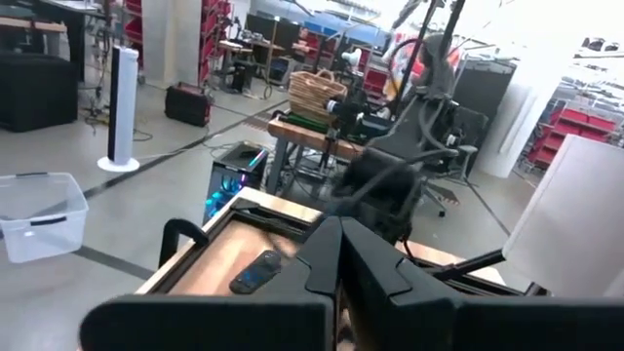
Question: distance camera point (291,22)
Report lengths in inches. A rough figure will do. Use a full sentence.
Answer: Point (291,22) is at a depth of 206in.

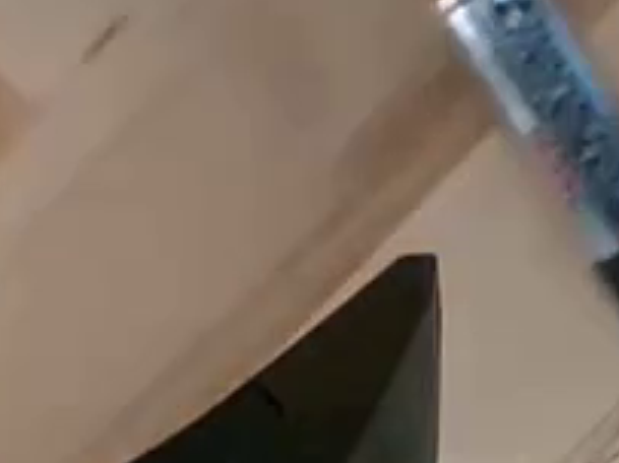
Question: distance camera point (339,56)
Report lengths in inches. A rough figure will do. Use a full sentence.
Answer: Point (339,56) is at a depth of 5in.

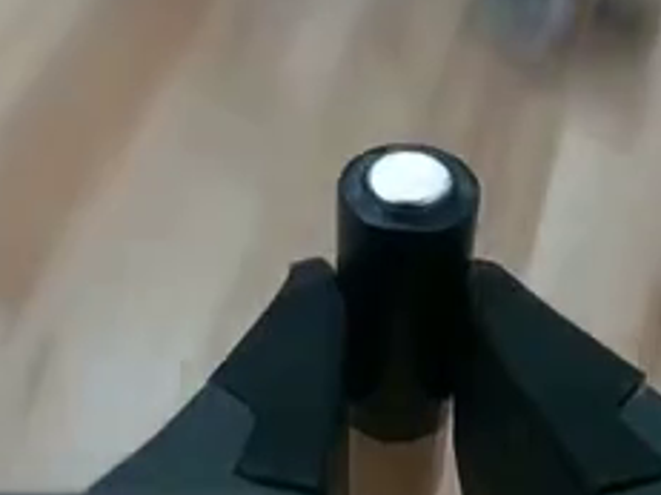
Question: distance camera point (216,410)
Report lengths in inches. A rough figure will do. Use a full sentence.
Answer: Point (216,410) is at a depth of 3in.

